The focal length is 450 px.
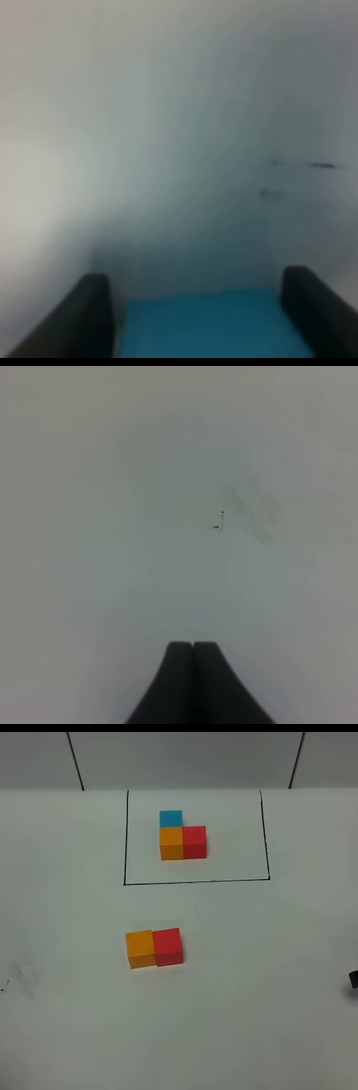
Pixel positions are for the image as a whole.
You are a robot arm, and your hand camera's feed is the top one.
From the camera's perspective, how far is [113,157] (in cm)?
11.0

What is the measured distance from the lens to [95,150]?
0.11 metres

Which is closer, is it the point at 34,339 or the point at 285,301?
the point at 34,339

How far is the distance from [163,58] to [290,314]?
0.07 m

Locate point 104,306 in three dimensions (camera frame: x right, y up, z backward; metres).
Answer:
(-0.018, -0.031, -0.109)

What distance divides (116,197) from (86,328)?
32mm

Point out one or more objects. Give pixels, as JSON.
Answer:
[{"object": "light blue cube", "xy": [212, 324]}]

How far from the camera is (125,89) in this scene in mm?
108

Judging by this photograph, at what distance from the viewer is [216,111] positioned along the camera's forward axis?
114 mm

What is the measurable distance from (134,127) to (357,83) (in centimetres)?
5.7

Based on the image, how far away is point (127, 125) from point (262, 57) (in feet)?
0.12

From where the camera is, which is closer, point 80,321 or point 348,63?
point 80,321

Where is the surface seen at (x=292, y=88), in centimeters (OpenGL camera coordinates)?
(2.8, 2.3, -11.4)

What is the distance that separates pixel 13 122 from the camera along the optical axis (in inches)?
4.21

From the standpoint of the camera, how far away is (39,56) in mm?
107

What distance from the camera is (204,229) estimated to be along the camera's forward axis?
11.7 cm

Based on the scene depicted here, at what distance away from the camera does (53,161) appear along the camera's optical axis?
108 mm
